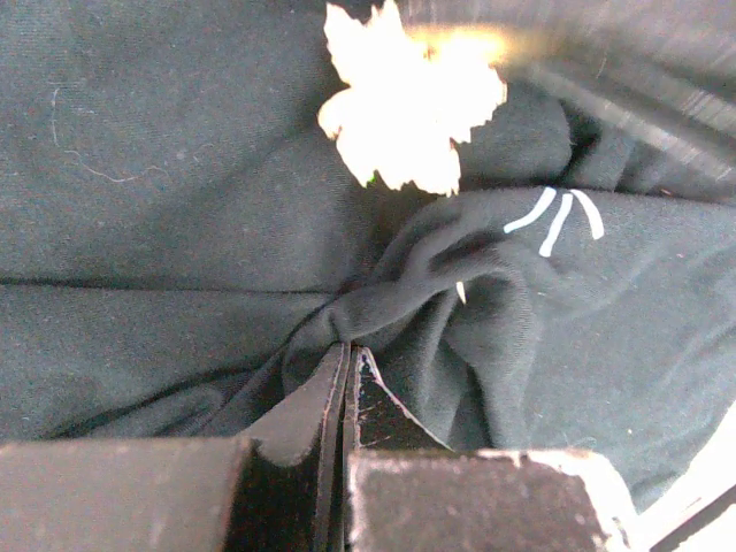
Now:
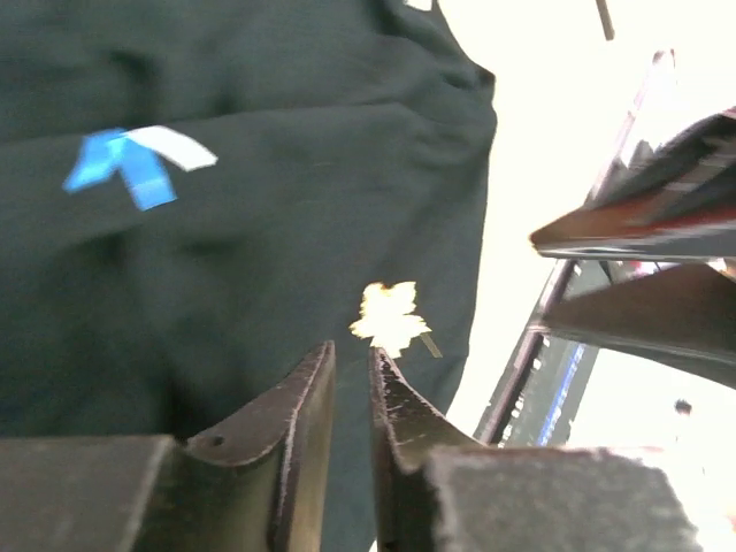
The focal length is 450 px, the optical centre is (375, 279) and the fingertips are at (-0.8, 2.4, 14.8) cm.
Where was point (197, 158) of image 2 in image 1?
[595, 227]
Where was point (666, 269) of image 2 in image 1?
out of view
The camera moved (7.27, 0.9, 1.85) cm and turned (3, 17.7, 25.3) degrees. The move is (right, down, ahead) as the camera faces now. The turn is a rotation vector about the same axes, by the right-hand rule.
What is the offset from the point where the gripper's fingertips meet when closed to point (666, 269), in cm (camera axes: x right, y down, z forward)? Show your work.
In image 1: out of view, so can't triangulate
Depth ≈ 19.7 cm
Right of the camera ≈ 12.9 cm
Down from the camera ≈ -0.4 cm
From the fingertips = (right, down, depth) - fingertips = (12.9, -0.4, 19.7) - (-0.8, 2.4, 14.8) = (13.7, -2.8, 4.9) cm
If I closed now, would that point be between the fingertips? no
